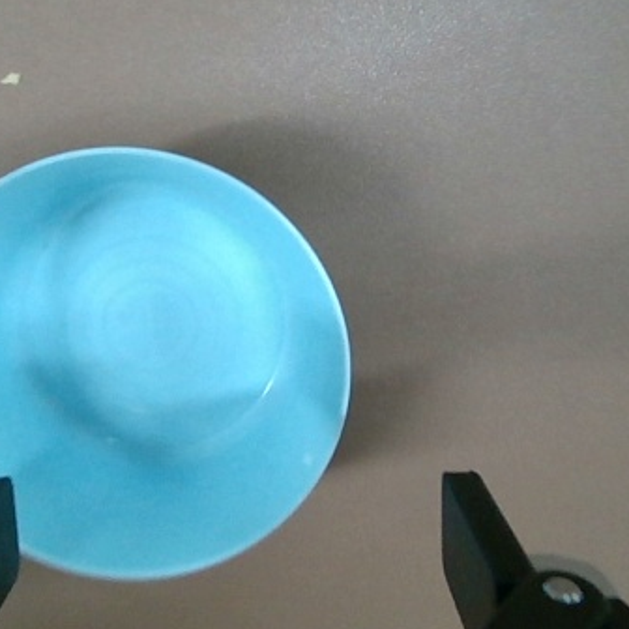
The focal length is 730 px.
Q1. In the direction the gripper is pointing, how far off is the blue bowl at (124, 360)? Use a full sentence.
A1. Moving straight along its axis, the tool tip reaches the level of the blue bowl at (124, 360) after 7.7 centimetres.

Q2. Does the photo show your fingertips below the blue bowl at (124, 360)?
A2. Yes.

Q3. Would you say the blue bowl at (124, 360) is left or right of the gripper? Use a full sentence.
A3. In the photo, the blue bowl at (124, 360) is found to the left of the gripper.

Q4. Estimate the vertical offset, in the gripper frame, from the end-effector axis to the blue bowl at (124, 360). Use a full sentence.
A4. In the wrist camera image, the vertical offset of the blue bowl at (124, 360) from the gripper's pointing line is 0.7 centimetres up.

